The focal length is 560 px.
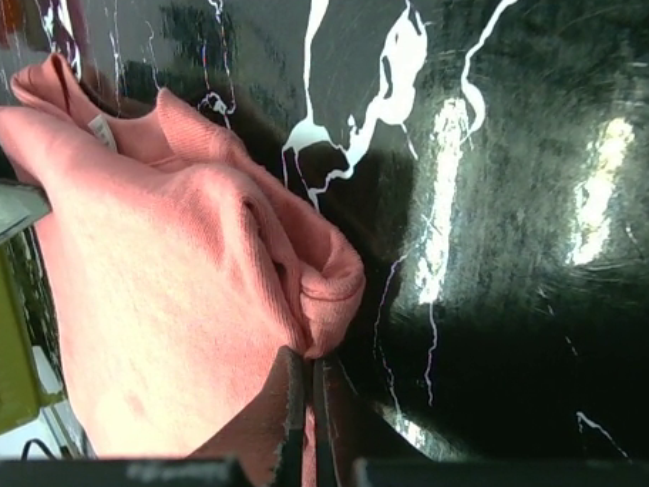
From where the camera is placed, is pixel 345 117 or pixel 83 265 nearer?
pixel 345 117

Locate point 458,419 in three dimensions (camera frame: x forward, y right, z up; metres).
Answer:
(0.116, 0.028, -0.037)

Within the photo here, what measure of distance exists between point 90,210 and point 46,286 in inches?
14.34

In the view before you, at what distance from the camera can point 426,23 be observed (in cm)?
10.0

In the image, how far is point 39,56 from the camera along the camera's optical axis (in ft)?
1.056

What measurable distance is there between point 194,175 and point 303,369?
0.068 meters

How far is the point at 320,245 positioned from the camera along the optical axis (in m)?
0.136

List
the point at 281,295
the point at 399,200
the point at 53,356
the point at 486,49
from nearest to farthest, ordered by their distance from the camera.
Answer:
the point at 486,49
the point at 399,200
the point at 281,295
the point at 53,356

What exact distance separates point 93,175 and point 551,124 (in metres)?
0.170

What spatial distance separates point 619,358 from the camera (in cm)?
8.4

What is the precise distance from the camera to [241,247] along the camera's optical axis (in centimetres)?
14.2

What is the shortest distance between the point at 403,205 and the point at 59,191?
0.175 metres

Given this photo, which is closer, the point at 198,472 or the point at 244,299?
the point at 198,472

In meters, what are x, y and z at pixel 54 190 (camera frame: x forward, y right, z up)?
(0.236, -0.115, 0.022)

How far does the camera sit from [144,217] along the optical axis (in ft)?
0.589

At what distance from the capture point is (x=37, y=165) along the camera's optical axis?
246 millimetres

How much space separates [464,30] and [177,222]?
4.06 inches

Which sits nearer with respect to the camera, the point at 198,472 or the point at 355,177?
the point at 198,472

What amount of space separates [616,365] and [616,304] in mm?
10

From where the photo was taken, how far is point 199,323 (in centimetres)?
17.9

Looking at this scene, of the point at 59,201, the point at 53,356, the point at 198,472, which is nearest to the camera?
the point at 198,472

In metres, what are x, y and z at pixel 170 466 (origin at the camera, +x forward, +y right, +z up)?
(0.033, -0.009, -0.014)

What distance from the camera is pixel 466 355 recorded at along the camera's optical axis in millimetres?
110
